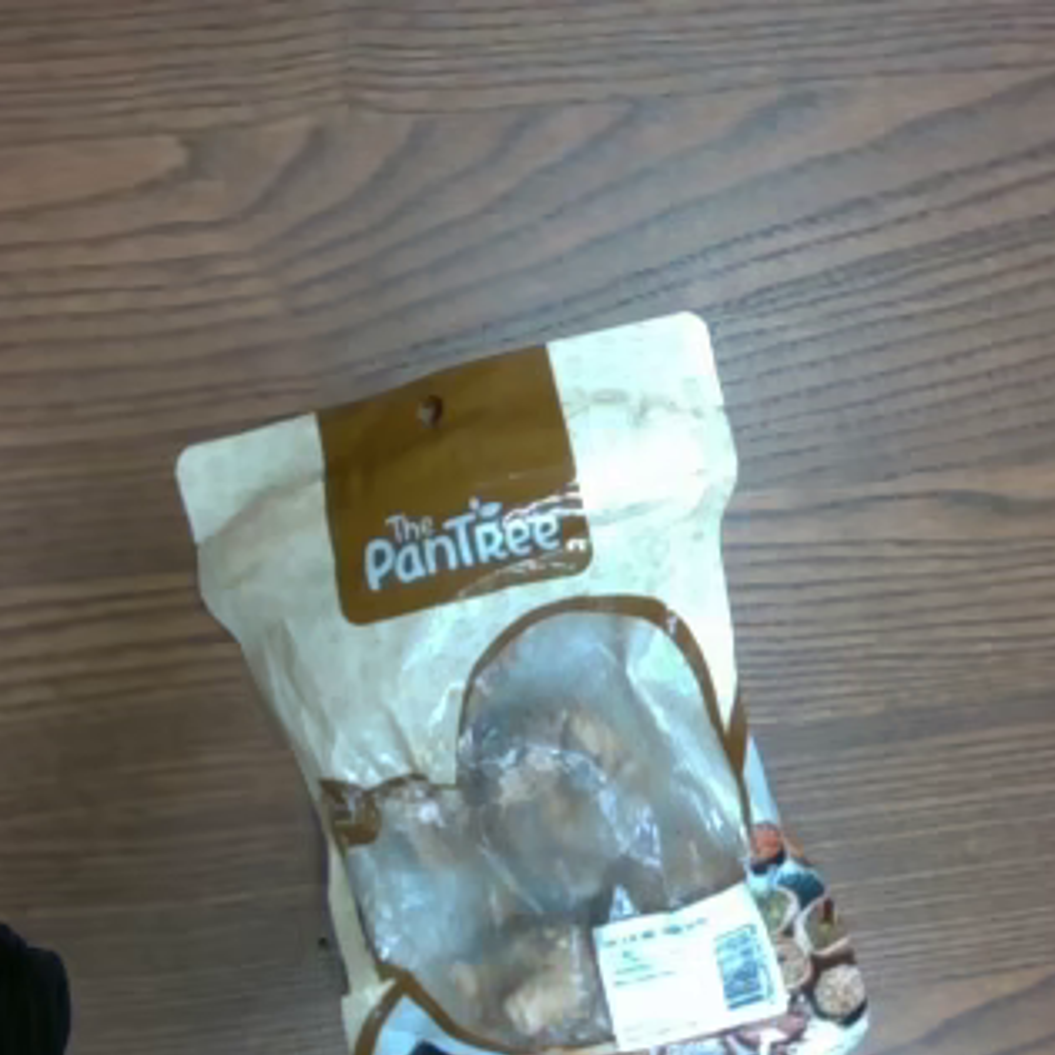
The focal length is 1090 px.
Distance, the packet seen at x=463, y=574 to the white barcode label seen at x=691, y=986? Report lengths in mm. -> 130
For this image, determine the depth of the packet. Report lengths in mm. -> 291
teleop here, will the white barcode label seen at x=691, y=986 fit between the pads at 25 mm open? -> No.
